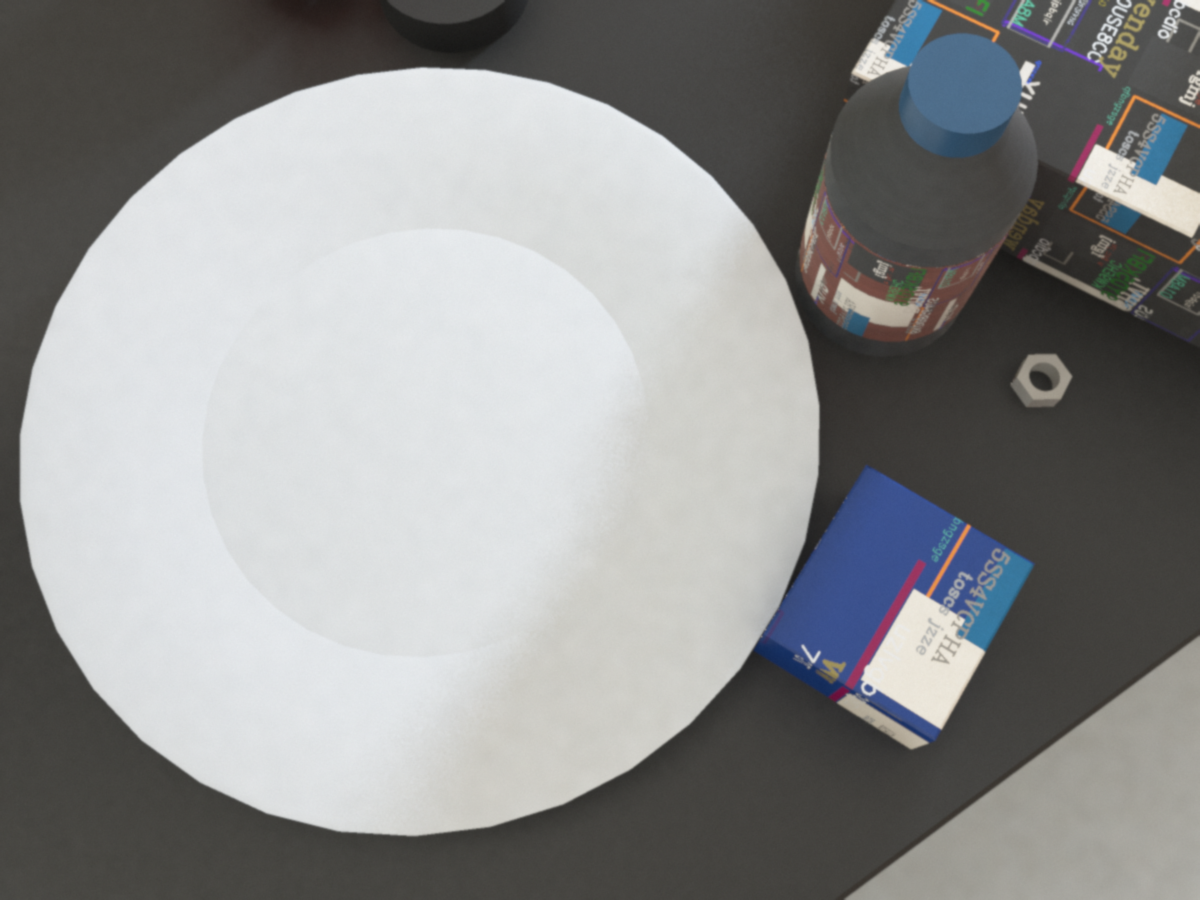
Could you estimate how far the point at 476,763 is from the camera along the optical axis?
0.421 metres

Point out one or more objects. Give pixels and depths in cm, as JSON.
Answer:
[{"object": "nut", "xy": [1048, 368], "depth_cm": 46.4}, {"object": "bottle", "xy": [916, 197], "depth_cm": 37.8}]

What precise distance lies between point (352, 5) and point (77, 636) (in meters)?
0.255

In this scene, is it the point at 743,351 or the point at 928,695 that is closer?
the point at 928,695

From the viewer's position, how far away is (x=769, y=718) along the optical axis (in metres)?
0.438

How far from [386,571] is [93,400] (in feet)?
0.381

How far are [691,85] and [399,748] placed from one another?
0.261m

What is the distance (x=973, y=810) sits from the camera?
104.8cm

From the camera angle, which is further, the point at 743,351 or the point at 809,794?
the point at 743,351

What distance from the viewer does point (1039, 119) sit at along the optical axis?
428 millimetres

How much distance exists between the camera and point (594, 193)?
478mm

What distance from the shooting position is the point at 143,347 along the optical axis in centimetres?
46.6

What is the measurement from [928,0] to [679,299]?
12.6 centimetres

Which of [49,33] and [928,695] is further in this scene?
[49,33]

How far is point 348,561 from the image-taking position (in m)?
0.451

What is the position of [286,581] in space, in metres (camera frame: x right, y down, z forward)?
(-0.104, 0.044, 0.450)

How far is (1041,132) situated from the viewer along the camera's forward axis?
42.7 cm

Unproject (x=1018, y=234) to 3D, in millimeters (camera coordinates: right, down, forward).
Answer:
(144, -74, 467)
